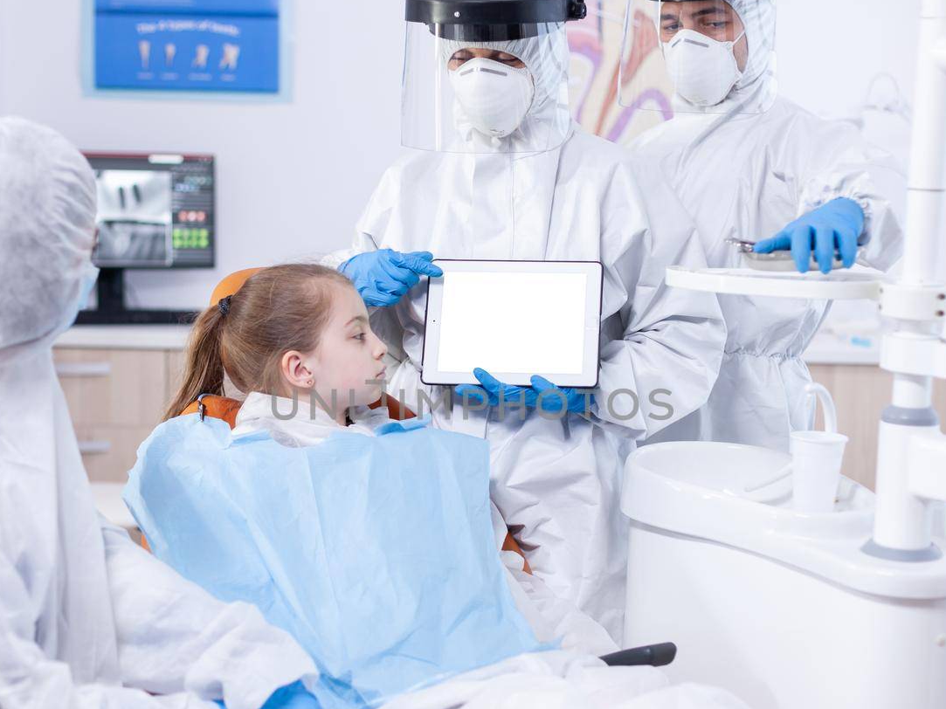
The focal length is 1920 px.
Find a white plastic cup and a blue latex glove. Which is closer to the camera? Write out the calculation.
White plastic cup: pixel (816, 468), depth ≈ 230.3 cm
Blue latex glove: pixel (525, 395), depth ≈ 273.3 cm
Compare the depths: 230.3 < 273.3
Closer to the camera: white plastic cup
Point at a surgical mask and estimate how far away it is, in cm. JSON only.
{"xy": [492, 95], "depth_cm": 272.4}
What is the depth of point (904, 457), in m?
2.157
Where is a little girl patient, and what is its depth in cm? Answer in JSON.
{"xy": [417, 588], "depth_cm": 248.3}
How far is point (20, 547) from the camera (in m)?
2.055
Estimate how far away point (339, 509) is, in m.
2.560
